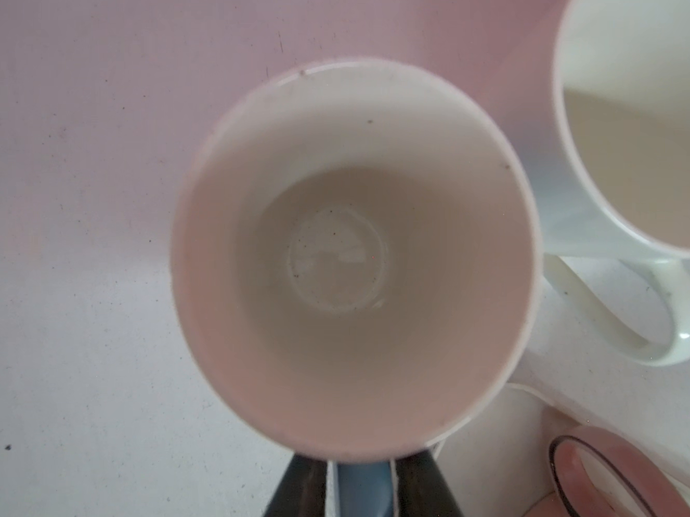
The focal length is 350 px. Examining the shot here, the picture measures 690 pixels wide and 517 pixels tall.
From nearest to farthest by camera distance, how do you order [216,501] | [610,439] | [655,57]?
[655,57] < [610,439] < [216,501]

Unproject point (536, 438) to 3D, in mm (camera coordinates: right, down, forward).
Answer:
(103, 90, 187)

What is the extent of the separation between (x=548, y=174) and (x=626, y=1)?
58 millimetres

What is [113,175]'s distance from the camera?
0.171 m

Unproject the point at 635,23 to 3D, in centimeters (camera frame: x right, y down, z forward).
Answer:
(9.2, -7.0, 10.4)

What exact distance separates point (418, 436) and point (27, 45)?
0.230 metres

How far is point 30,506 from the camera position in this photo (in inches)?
6.57

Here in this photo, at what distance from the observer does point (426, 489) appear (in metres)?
0.070

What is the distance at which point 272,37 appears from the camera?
0.583ft

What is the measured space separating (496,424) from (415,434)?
0.469ft

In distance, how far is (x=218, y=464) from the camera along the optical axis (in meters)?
0.174

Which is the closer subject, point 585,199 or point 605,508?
point 585,199

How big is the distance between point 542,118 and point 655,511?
0.463ft

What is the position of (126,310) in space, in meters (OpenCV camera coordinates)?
(-0.102, 0.023, 0.171)

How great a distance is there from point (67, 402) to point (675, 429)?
1.046ft

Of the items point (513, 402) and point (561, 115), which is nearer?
point (561, 115)

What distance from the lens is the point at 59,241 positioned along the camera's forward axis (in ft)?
0.552

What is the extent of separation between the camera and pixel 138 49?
0.172 metres

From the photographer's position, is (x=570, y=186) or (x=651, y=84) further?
(x=651, y=84)

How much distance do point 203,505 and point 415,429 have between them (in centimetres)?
15.3

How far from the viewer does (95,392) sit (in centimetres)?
16.9

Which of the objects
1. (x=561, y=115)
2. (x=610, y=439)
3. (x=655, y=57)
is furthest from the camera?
(x=610, y=439)

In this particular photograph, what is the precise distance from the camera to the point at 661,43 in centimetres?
10.7
